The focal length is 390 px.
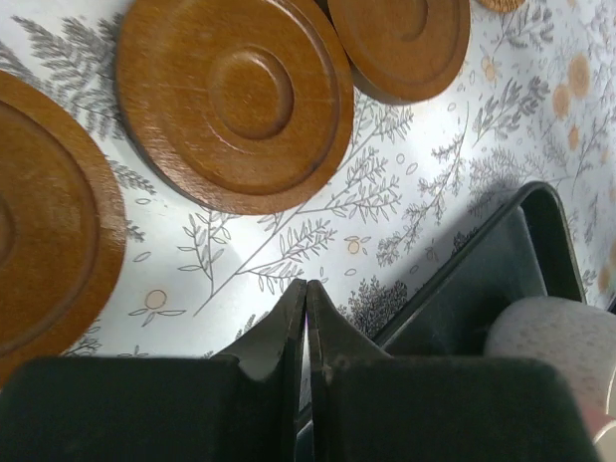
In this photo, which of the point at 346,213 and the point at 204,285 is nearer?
the point at 204,285

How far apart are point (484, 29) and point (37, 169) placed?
28.0cm

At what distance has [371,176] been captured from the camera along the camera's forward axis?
0.221 m

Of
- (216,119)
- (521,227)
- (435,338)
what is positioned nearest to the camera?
(216,119)

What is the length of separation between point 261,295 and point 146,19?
0.409 ft

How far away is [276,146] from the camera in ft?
0.583

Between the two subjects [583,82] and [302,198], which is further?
[583,82]

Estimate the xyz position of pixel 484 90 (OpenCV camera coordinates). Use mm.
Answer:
(125, -100, 271)

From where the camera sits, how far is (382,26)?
0.207m

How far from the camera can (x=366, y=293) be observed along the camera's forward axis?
225mm

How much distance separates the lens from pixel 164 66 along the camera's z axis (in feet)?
0.495

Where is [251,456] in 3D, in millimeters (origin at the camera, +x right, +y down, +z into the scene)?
(-6, 26, 43)

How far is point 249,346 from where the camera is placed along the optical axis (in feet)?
0.267

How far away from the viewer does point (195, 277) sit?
6.75 inches

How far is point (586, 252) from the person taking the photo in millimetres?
374

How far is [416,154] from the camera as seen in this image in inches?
9.42

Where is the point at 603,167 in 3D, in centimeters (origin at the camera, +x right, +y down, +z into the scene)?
(29.8, -6.4, 38.2)

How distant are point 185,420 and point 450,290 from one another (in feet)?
0.846

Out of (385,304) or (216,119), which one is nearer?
(216,119)

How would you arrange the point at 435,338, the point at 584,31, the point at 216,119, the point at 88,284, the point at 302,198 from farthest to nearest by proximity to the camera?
the point at 584,31
the point at 435,338
the point at 302,198
the point at 216,119
the point at 88,284

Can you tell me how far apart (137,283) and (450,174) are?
20.1 cm

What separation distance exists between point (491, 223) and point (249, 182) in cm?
16.7

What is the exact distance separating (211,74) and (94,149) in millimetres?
57
